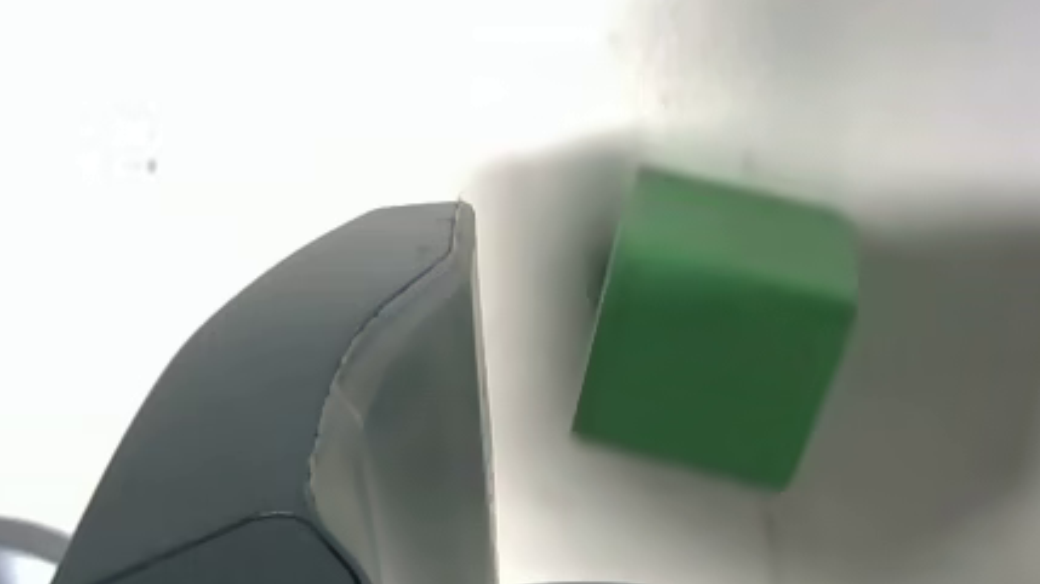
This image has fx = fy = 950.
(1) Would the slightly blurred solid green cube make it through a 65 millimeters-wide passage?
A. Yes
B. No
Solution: A
